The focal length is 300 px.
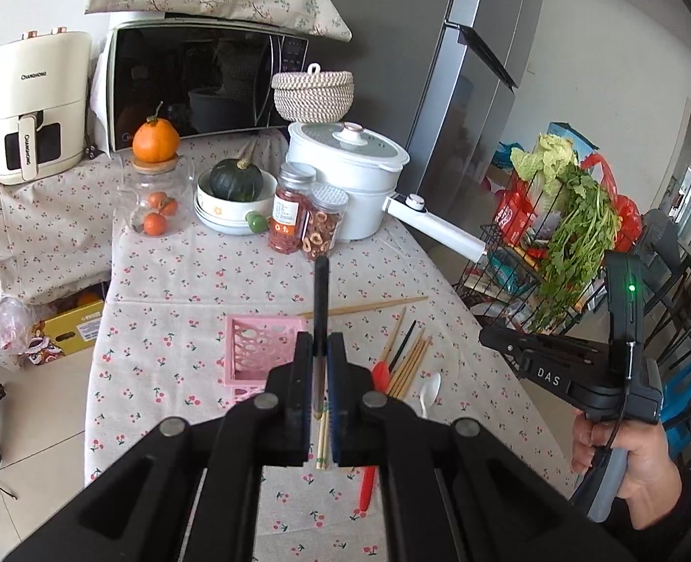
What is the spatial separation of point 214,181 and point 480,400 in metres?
0.546

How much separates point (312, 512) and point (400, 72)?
2.828ft

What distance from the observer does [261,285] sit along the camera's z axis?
439 millimetres

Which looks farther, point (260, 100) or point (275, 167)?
point (275, 167)

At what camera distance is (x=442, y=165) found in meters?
0.776

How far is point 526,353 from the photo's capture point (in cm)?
17.5

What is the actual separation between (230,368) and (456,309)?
1.346 ft

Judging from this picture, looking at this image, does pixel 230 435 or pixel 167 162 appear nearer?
pixel 230 435

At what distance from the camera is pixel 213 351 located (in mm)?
336

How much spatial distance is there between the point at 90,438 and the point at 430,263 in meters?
0.634

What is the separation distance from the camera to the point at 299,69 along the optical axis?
0.582m

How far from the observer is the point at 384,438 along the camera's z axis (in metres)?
0.068

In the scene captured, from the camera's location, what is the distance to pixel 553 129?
93.1 centimetres

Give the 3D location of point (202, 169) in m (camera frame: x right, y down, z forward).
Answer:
(-0.333, -0.260, 0.612)

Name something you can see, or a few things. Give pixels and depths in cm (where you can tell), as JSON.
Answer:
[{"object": "glass jar", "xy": [155, 202]}, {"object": "pink perforated basket", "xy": [259, 349], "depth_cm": 30.4}, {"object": "black chopstick", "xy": [321, 295]}, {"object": "squash", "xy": [236, 192], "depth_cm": 46.9}]

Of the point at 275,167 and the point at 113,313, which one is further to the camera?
the point at 275,167

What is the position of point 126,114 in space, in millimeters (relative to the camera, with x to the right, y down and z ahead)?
(-385, -294, 369)

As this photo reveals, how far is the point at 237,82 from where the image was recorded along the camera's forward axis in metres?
0.506
